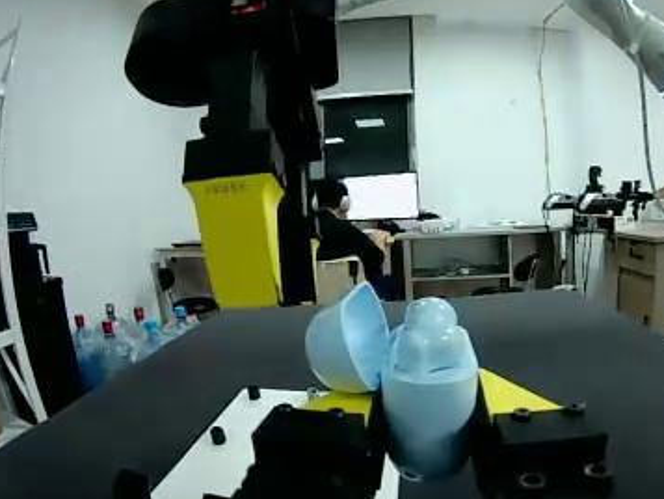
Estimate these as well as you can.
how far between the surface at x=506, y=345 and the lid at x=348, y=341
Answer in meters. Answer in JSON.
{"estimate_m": 0.406}
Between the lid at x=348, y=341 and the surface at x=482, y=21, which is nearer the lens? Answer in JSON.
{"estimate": "lid at x=348, y=341"}
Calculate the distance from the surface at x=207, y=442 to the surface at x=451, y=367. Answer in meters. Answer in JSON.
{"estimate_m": 0.267}
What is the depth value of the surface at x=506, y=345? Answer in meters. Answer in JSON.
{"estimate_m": 0.429}
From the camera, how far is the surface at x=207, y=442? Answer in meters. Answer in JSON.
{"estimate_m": 0.279}
